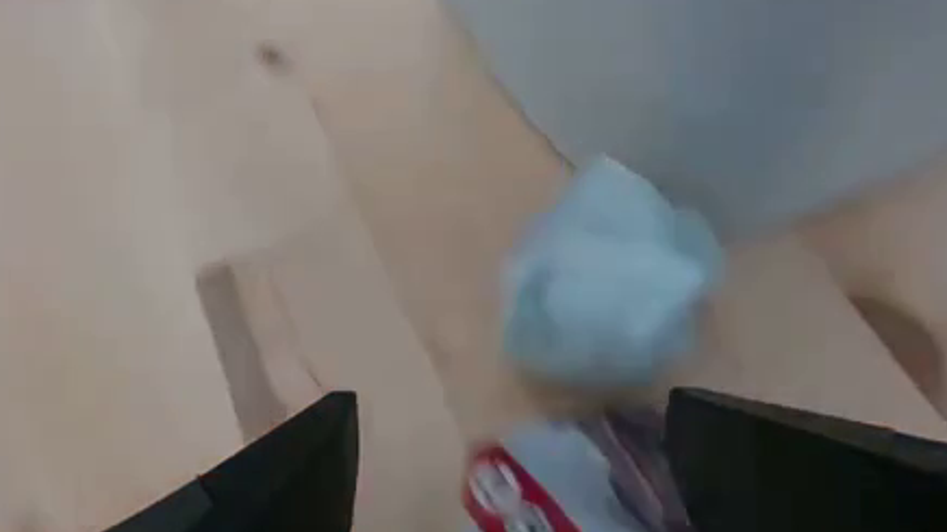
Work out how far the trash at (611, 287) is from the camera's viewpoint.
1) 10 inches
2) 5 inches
2)
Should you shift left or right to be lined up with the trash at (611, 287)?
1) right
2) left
1)
